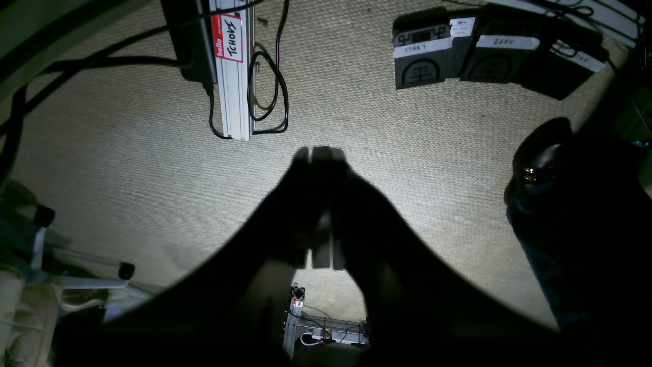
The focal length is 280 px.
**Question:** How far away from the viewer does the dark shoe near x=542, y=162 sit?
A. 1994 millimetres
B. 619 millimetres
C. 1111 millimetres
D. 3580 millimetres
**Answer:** B. 619 millimetres

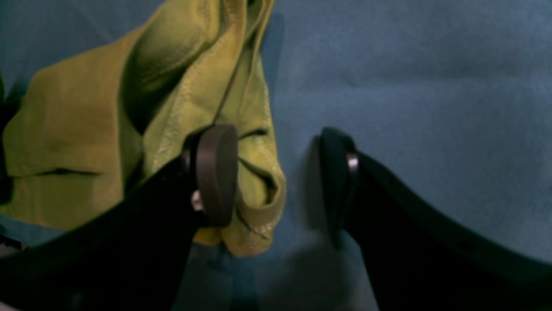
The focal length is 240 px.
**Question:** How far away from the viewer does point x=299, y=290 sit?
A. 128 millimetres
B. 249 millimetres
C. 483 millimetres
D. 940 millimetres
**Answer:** A. 128 millimetres

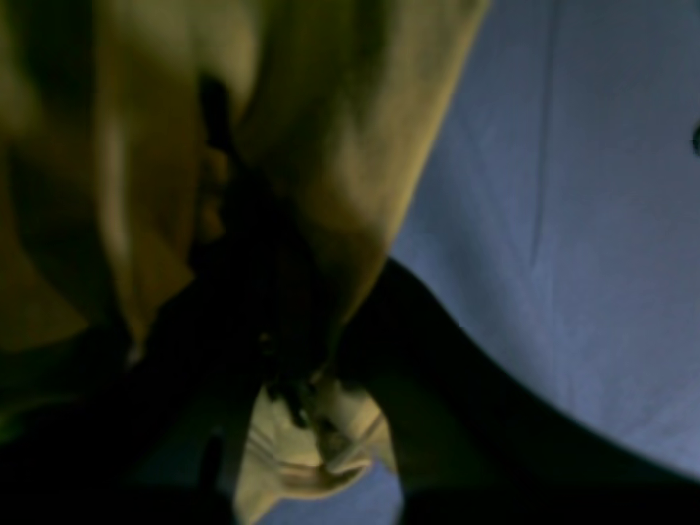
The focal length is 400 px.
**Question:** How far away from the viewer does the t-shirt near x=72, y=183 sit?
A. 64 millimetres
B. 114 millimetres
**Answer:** B. 114 millimetres

